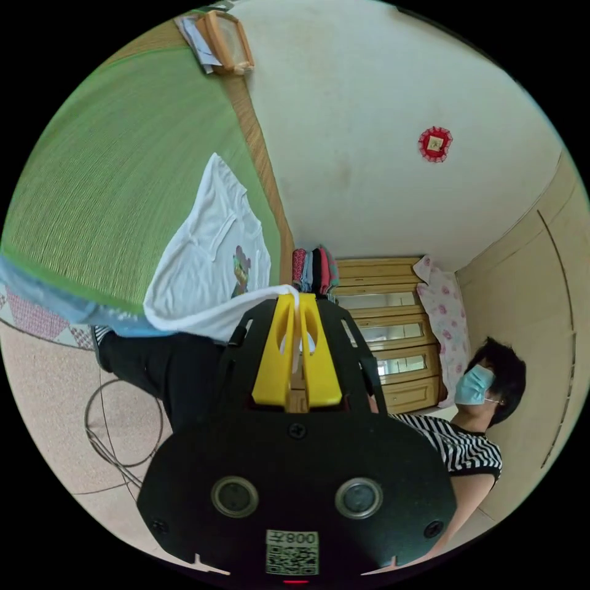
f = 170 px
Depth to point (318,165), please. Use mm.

967mm.

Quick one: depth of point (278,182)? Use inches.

43.9in.

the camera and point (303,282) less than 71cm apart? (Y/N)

N.

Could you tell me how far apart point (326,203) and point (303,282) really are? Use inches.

29.0in.

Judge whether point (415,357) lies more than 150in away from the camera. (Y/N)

N.

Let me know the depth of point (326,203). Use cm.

130.5cm.

